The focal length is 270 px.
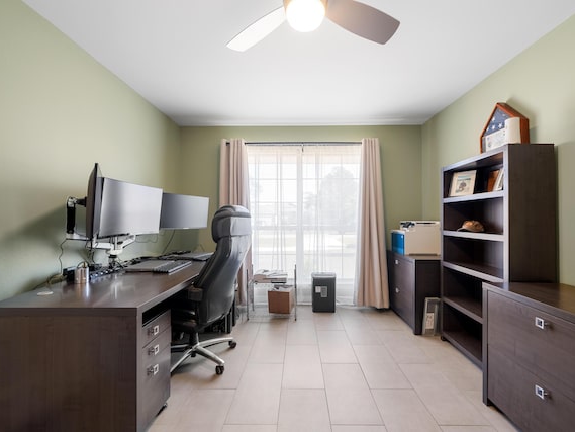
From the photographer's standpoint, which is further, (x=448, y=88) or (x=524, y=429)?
(x=448, y=88)

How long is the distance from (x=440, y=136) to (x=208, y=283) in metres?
3.13

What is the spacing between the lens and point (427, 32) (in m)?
1.86

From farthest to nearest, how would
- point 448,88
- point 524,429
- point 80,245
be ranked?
1. point 448,88
2. point 80,245
3. point 524,429

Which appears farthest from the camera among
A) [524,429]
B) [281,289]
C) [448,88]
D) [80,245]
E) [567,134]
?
[281,289]

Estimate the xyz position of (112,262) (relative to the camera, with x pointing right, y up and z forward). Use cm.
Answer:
(-141, -37, 224)

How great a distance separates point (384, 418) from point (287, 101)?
2931 mm

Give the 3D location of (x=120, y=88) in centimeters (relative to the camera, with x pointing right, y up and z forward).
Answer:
(-156, 120, 260)

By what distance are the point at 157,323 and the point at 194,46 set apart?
196cm

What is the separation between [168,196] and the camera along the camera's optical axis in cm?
287

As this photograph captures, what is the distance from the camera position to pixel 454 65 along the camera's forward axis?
2259 millimetres

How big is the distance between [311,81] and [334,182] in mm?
1428

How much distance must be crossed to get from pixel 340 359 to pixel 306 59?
2.54 m

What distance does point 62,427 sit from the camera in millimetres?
1329

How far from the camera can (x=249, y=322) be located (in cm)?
321

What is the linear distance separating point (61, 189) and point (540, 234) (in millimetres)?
3308

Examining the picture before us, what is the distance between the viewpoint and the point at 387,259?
3.56m

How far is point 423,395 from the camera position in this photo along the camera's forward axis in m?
1.83

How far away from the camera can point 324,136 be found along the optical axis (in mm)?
3697

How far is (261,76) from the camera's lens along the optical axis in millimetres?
2499

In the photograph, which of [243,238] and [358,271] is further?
[358,271]

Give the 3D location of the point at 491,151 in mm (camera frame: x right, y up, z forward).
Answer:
(1516, 481, 1961)

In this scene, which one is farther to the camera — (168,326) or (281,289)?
(281,289)
